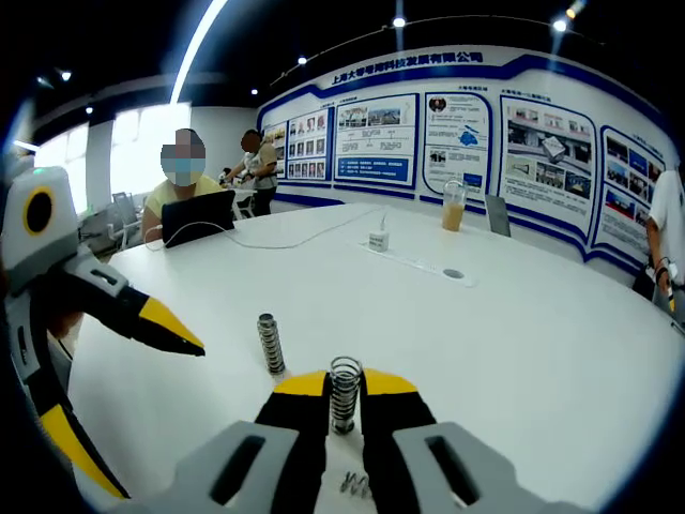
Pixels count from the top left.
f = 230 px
1. What is the direct line distance between the spot at x=441, y=177 and the spot at x=280, y=202 in m? A rough figure will do. Return JSON.
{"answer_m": 3.0}
2. Is the spot at x=295, y=198 farther from the camera than the spot at x=441, y=177, or is it the other way around? Return JSON.
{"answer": "spot at x=295, y=198"}
3. Depth to the spot at x=206, y=239, please. Measure in m. A rough figure will do. Return JSON.
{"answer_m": 0.5}
